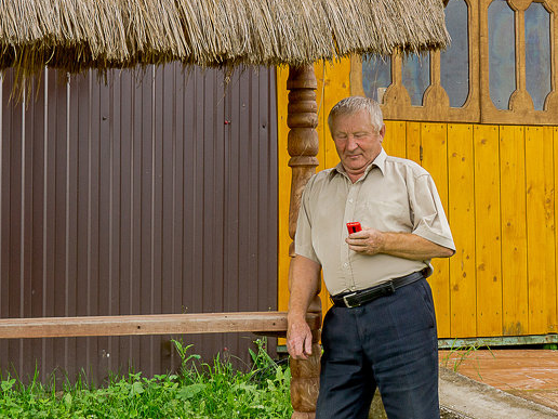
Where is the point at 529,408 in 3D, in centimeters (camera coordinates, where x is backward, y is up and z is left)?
(-611, -106, -133)

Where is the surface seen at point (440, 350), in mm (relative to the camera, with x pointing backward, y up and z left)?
(-7663, -933, -1075)

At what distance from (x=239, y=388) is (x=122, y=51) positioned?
3051mm

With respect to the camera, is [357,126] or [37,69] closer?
[357,126]

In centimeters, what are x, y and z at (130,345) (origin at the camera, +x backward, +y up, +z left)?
(-738, -86, 94)

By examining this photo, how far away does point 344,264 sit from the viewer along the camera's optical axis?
15.6 feet

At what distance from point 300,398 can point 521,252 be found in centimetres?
308

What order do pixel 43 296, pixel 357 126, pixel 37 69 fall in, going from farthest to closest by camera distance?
pixel 43 296, pixel 37 69, pixel 357 126

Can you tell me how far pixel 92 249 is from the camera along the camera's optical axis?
7250 mm

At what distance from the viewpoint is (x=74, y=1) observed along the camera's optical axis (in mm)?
4414

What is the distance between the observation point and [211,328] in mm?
5011

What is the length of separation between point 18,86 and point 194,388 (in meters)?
2.06

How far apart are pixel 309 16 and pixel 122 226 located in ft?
9.53

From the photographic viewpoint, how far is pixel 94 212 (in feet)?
23.8

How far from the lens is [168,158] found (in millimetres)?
7393

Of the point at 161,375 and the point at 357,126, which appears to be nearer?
the point at 357,126

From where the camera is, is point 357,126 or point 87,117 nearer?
point 357,126

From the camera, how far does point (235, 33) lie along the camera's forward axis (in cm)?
461

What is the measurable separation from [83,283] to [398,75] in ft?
8.05

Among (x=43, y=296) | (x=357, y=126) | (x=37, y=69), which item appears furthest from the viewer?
(x=43, y=296)

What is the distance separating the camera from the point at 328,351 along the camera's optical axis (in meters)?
4.91

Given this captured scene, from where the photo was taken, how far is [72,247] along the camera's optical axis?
7214 millimetres

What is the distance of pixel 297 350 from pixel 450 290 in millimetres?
2860
